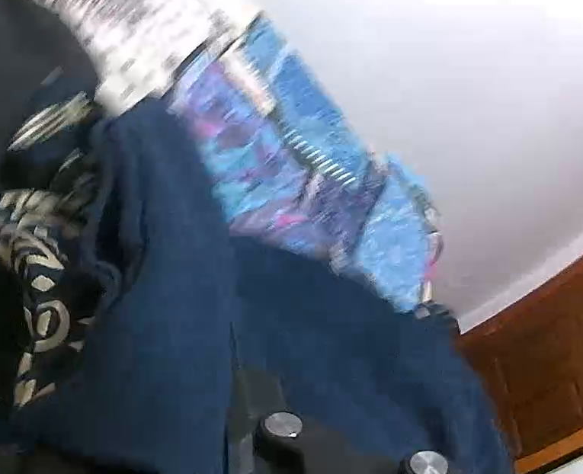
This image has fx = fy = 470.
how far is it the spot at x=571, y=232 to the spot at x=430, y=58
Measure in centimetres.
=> 120.3 cm
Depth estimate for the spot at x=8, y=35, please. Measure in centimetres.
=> 22.0 cm
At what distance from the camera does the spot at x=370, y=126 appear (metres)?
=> 1.473 m
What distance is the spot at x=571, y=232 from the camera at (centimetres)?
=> 192.3 cm
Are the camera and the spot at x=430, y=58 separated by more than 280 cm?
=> No
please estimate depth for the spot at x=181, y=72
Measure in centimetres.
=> 39.3 cm
